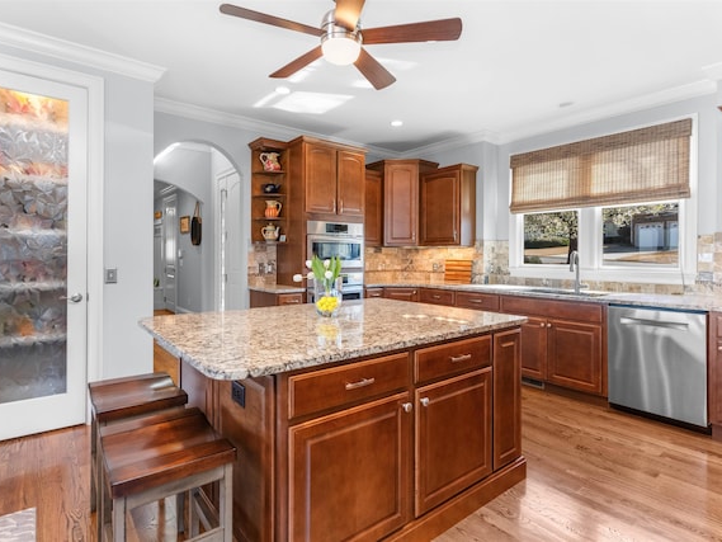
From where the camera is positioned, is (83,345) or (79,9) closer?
(79,9)

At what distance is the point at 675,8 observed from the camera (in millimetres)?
2589

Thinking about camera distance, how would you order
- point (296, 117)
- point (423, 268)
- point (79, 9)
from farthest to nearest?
point (423, 268), point (296, 117), point (79, 9)

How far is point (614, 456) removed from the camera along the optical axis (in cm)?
268

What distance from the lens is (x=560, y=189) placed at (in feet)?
15.1

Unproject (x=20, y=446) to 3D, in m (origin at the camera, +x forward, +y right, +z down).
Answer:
(2.68, -2.24, 1.15)

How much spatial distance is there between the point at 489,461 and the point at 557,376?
6.62 feet

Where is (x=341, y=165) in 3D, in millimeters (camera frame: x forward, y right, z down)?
(4702, -219, -1184)

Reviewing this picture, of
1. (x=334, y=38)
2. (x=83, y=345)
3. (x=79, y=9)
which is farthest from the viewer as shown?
(x=83, y=345)

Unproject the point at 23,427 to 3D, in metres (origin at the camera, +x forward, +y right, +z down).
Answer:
(2.80, -2.33, 1.08)

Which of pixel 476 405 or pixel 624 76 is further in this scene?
pixel 624 76

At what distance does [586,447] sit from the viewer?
2805mm

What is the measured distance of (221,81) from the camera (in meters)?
3.59

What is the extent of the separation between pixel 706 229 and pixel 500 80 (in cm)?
213

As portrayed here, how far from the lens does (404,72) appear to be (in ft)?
11.3

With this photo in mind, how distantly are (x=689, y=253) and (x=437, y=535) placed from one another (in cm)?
342

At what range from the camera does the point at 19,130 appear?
2.78 meters

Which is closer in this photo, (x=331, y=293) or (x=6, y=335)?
(x=331, y=293)

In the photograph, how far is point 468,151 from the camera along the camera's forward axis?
17.4 ft

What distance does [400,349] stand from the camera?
1.73 m

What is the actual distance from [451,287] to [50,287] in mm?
3727

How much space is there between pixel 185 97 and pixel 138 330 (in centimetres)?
222

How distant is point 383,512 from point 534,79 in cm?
349
